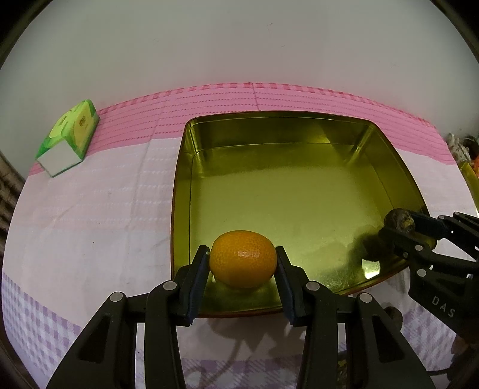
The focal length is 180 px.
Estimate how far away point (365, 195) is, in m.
0.181
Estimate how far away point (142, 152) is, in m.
0.217
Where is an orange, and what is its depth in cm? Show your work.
Pixel: (242, 257)
Opposite edges: (209, 257), (276, 260)
Apparent size = sqrt((276 - 209)^2 + (260 - 257)^2) = 67 px
Actual size: about 3.9 cm
Distance from the camera = focal length * actual size / apparent size = 180 * 3.9 / 67 = 10.5 cm
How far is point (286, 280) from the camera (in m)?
0.082
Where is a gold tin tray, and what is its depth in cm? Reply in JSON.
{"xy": [315, 182], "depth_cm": 19.0}
